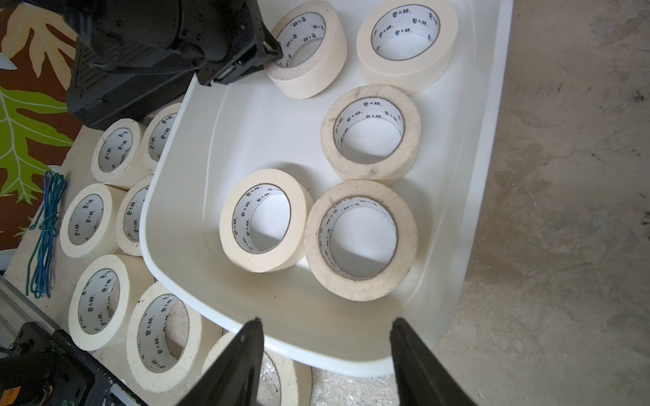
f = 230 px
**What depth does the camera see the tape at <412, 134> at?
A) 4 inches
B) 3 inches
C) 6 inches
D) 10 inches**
D

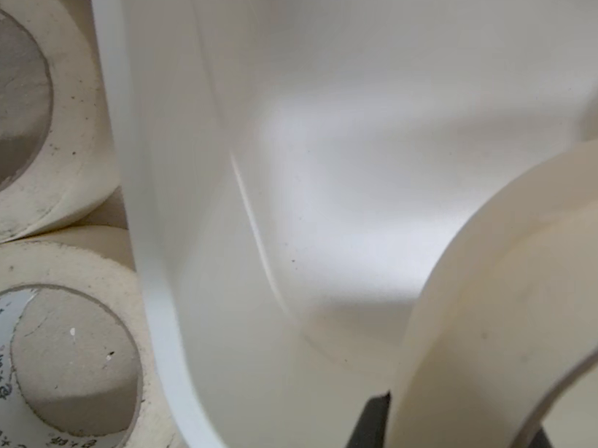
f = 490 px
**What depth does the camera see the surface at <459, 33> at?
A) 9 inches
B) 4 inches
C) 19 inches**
A

